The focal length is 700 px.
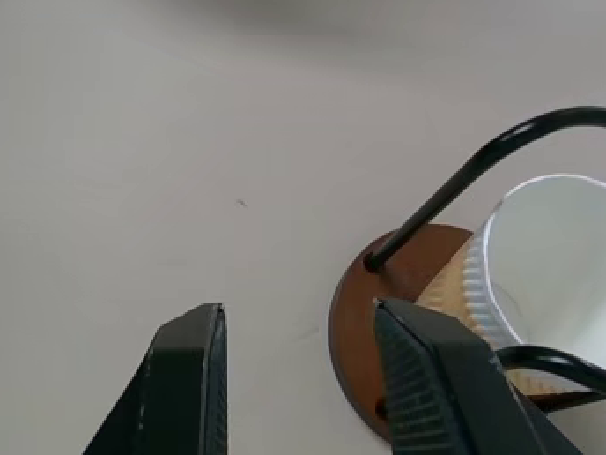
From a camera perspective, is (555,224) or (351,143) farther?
(351,143)

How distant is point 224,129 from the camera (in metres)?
0.33

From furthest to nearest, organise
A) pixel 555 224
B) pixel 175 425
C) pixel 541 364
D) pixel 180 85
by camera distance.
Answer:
pixel 180 85 → pixel 555 224 → pixel 541 364 → pixel 175 425

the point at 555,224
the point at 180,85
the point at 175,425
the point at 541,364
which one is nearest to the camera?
the point at 175,425

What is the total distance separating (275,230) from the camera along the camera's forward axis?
0.32m

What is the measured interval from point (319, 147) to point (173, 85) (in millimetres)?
76

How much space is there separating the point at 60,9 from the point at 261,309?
17.6 centimetres

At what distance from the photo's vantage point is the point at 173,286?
29.5 cm

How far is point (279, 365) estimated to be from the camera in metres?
0.30

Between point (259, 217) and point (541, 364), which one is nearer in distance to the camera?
point (541, 364)

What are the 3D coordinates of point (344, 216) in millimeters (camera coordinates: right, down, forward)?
(19, -5, 329)

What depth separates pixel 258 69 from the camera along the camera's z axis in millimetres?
345

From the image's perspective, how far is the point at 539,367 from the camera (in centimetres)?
20.2

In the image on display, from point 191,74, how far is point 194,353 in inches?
10.71

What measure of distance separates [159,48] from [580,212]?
0.20 m

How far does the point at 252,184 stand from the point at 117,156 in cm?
6.3

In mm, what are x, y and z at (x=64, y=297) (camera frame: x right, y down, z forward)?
(-100, 29, 281)

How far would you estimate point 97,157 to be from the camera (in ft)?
1.00

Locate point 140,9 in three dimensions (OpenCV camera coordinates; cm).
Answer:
(-8.1, -10.9, 34.1)

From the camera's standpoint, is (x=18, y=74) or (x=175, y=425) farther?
(x=18, y=74)

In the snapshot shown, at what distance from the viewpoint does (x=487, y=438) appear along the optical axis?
0.228ft

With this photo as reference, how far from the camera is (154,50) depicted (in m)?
0.33

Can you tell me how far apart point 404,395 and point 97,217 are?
0.23 meters
